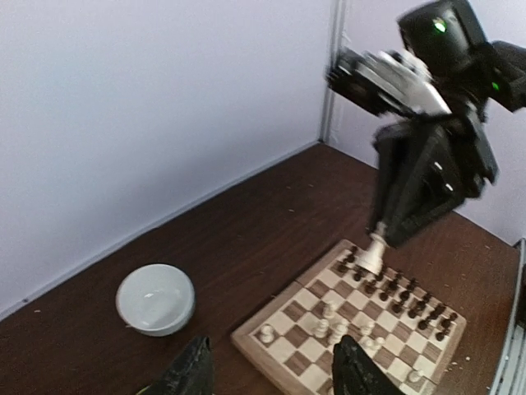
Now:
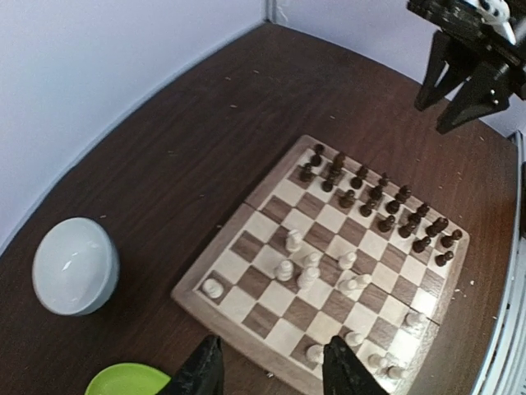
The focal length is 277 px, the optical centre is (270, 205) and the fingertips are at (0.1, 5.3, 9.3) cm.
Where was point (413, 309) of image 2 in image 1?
[415, 369]
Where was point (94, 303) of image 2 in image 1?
[165, 329]
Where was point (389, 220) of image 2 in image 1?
[401, 304]
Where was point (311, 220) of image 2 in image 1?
[343, 299]
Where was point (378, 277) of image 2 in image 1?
[389, 344]
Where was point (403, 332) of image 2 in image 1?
[406, 385]
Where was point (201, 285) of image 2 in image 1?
[256, 332]
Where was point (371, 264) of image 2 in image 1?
[384, 334]
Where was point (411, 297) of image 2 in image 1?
[414, 361]
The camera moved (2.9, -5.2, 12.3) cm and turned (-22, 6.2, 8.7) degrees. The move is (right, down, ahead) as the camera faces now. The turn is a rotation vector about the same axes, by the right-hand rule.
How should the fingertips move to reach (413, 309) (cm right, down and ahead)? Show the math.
In image 1: (415, 369)
Lens distortion: too large to triangulate
Depth ≈ 27.9 cm
Right of the camera ≈ 16.7 cm
Down from the camera ≈ 12.1 cm
From the fingertips = (right, down, depth) - fingertips = (16.7, 12.1, 27.9) - (0.1, 5.3, 9.3) = (16.6, 6.8, 18.6) cm
Between the fingers? no
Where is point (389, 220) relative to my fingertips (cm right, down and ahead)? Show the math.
In image 1: (401, 304)
Lens distortion: too large to triangulate
Depth ≈ 30.7 cm
Right of the camera ≈ 14.0 cm
Down from the camera ≈ 1.7 cm
From the fingertips = (right, down, depth) - fingertips = (14.0, 1.7, 30.7) - (0.1, 5.3, 9.3) = (13.9, -3.6, 21.4) cm
Between the fingers? no
